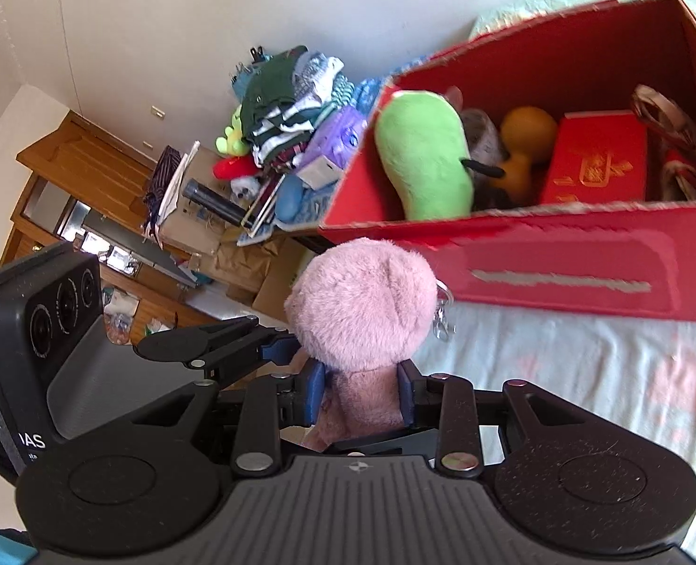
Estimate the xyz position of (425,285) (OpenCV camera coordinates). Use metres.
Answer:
(0.027, 0.001, 0.123)

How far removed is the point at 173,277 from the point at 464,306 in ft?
13.197

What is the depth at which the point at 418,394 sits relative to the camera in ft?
0.324

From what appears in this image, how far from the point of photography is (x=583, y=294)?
7.15 inches

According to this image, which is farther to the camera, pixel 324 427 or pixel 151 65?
pixel 151 65

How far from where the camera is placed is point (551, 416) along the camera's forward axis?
70 mm

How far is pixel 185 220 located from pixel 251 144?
1.649ft

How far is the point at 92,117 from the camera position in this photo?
68.24 inches

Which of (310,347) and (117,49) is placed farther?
(117,49)

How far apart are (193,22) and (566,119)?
1.091 meters

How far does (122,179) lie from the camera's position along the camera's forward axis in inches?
74.00

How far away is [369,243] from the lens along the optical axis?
0.137 meters

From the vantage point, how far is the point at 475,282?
0.238 metres

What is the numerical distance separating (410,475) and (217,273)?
4.424 feet

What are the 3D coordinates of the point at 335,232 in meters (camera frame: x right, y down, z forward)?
(-0.010, -0.038, 0.262)

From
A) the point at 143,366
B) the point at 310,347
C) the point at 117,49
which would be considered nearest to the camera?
the point at 310,347

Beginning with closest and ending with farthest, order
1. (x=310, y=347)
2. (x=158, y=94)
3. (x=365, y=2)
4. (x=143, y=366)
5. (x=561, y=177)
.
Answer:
(x=310, y=347) < (x=143, y=366) < (x=561, y=177) < (x=365, y=2) < (x=158, y=94)

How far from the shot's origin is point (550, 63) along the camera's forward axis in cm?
21.3

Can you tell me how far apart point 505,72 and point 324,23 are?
67.7cm

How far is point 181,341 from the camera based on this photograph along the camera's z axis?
0.579ft

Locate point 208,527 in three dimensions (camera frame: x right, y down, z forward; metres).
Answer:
(-0.021, 0.037, 0.040)

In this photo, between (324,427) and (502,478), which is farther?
(324,427)

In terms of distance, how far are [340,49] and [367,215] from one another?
2.383 ft
